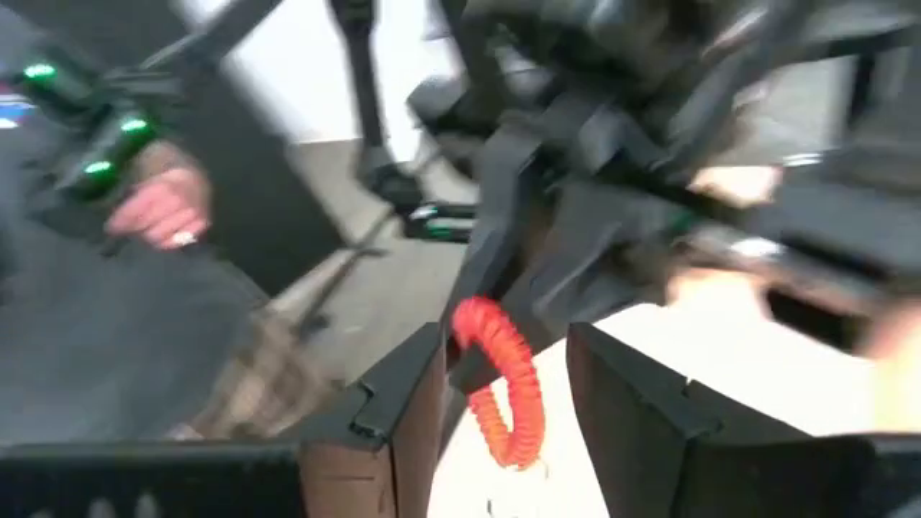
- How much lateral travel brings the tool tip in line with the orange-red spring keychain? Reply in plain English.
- Best guess: 0.3 in left.
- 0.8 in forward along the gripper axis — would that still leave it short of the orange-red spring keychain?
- Yep.
